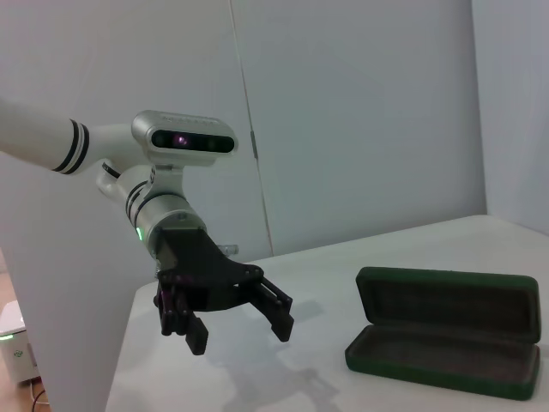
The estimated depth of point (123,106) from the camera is 74 cm.
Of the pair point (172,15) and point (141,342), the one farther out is point (172,15).
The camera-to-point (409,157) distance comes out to 85 cm.
